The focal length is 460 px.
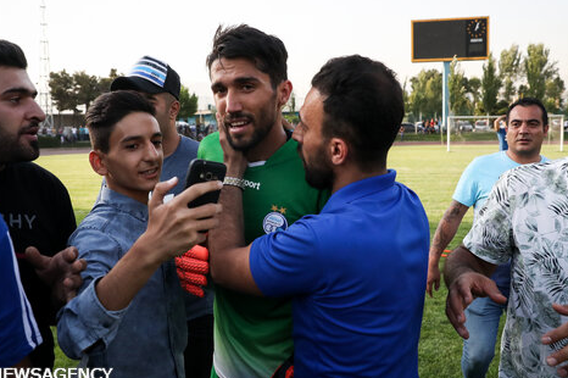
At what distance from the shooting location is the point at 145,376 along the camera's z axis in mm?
1909

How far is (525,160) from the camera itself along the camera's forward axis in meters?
4.48

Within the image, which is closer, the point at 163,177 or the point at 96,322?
the point at 96,322

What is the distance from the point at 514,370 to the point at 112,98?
2.21 m

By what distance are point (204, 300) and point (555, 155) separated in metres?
28.1

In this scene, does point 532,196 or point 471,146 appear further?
point 471,146

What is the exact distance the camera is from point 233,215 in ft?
6.27

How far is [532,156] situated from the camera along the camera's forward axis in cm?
451

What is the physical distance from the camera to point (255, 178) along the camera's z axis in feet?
7.35

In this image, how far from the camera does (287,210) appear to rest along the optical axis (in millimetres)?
2164

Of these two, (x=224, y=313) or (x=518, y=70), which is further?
(x=518, y=70)

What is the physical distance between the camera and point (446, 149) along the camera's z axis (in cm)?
3452

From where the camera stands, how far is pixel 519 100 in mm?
4916

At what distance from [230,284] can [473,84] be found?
71257 mm

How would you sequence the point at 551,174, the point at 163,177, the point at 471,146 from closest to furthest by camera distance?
the point at 551,174, the point at 163,177, the point at 471,146

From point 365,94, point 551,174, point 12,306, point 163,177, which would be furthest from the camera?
point 163,177

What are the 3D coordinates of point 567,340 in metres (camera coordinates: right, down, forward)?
(1.18, 0.63, 2.01)

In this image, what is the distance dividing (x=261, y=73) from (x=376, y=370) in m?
1.40

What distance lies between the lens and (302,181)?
2217 millimetres

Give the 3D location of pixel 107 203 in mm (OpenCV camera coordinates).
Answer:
(-794, 63, 2056)

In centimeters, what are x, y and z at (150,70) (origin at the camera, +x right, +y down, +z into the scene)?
(-109, -97, 371)

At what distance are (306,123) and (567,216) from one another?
1.14 metres

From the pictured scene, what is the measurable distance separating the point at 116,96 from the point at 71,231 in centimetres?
85
